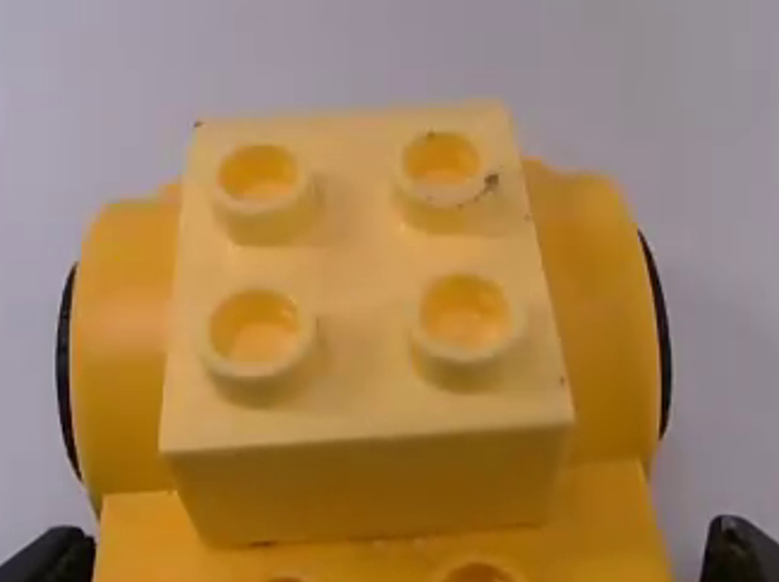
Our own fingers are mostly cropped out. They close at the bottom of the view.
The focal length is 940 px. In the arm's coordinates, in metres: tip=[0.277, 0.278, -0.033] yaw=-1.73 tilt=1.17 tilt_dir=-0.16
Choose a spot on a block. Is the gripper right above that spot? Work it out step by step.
Block: at (370, 379)
Where the gripper would land: (398, 578)
Error right in the picture: about -0.002 m
Error up in the picture: about 0.004 m
Picture right, in the arm's axes = (cos(yaw), sin(yaw)) = (cos(-1.73), sin(-1.73)) = (-0.159, -0.987)
Picture up, in the arm's axes = (-sin(yaw), cos(yaw)) = (0.987, -0.159)
Move = error right * picture right + error up * picture up = -0.002 * (-0.159, -0.987) + 0.004 * (0.987, -0.159) = (0.004, 0.001) m
Goal = tip + move = (0.277, 0.278) + (0.004, 0.001) = (0.281, 0.279) m
Distance to move = sqrt(0.004^2 + 0.001^2) = 0.004 m
Lined up (within 0.02 m)? 0.004 < 0.02, so yes
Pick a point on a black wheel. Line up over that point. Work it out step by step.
Black wheel: at (61, 360)
Where the gripper would land: (398, 578)
Error right in the picture: about -0.034 m
Error up in the picture: about 0.017 m
Picture right, in the arm's axes = (cos(yaw), sin(yaw)) = (cos(-1.73), sin(-1.73)) = (-0.159, -0.987)
Picture up, in the arm's axes = (-sin(yaw), cos(yaw)) = (0.987, -0.159)
Move = error right * picture right + error up * picture up = -0.034 * (-0.159, -0.987) + 0.017 * (0.987, -0.159) = (0.022, 0.031) m
Goal = tip + move = (0.277, 0.278) + (0.022, 0.031) = (0.299, 0.309) m
Distance to move = sqrt(0.022^2 + 0.031^2) = 0.038 m
Lined up before the move (within 0.02 m)? 0.038 >= 0.02, so no
